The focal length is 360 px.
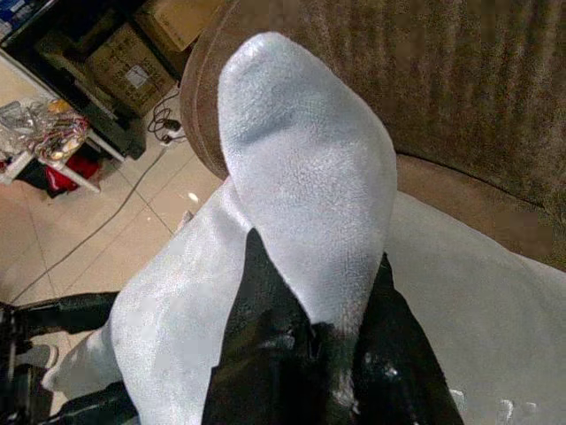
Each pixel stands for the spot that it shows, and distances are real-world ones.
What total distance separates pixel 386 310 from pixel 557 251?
0.504m

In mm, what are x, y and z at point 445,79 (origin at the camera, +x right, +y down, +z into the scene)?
(212, -169, 463)

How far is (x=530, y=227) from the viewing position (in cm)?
47.1

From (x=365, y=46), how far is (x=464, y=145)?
0.662ft

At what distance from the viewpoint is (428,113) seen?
1.687ft

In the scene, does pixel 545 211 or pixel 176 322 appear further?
pixel 545 211

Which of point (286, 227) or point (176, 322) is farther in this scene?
point (176, 322)

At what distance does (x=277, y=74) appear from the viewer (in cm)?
6.2

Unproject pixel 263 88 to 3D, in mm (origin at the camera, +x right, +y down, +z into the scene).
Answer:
(-3, -21, 62)

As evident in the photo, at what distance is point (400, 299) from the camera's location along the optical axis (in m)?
0.063

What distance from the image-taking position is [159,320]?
0.386 ft

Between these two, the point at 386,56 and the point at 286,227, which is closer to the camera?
the point at 286,227

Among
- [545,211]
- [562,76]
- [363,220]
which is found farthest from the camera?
[545,211]

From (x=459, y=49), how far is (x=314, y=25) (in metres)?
0.219

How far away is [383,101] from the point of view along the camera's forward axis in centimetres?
55.8

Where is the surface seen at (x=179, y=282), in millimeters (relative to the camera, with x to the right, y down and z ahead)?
(-35, 25, 122)

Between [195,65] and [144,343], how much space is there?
597 mm

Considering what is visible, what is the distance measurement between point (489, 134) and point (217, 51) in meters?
0.432

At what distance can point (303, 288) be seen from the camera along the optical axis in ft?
0.199

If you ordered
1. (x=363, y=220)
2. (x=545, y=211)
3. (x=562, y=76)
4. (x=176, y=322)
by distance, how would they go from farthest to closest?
1. (x=545, y=211)
2. (x=562, y=76)
3. (x=176, y=322)
4. (x=363, y=220)

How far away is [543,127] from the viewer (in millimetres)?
396

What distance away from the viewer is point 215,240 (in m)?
0.118
